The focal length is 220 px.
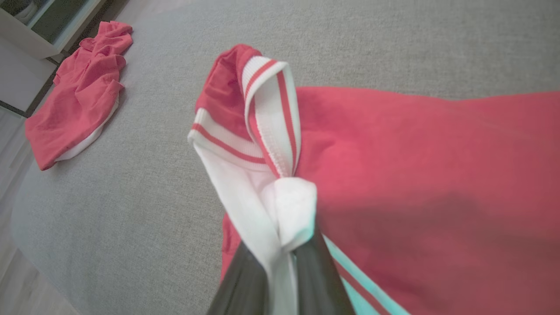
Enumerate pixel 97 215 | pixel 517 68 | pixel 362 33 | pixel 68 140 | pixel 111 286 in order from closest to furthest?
pixel 517 68 < pixel 362 33 < pixel 111 286 < pixel 97 215 < pixel 68 140

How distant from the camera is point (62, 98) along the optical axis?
1.025 feet

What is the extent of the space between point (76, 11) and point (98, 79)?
1793 millimetres

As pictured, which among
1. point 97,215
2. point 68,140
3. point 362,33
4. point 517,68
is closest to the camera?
point 517,68

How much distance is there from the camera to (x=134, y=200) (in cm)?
20.6

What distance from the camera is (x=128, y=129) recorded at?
0.817ft

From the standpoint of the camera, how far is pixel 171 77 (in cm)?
25.3

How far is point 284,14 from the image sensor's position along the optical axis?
0.714 feet

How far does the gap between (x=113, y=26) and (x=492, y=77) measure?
21.84 inches

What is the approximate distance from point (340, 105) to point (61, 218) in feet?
1.148

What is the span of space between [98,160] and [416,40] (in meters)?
0.343

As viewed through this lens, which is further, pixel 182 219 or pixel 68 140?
pixel 68 140

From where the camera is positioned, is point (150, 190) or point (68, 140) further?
point (68, 140)

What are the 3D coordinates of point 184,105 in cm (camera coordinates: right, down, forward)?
(-9.9, -7.2, 22.1)

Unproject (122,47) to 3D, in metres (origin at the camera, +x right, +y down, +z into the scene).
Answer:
(-0.264, -0.214, 0.350)

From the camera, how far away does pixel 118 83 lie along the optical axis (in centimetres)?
26.9

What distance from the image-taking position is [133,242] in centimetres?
19.3

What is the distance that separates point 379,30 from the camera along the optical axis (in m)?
0.163

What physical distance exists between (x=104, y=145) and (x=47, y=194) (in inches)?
5.50

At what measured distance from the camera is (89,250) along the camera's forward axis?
22.0 cm

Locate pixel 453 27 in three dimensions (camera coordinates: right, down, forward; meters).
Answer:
(0.119, -0.102, 0.142)

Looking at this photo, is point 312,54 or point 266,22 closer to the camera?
point 312,54

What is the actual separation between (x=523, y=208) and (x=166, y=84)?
0.312 metres
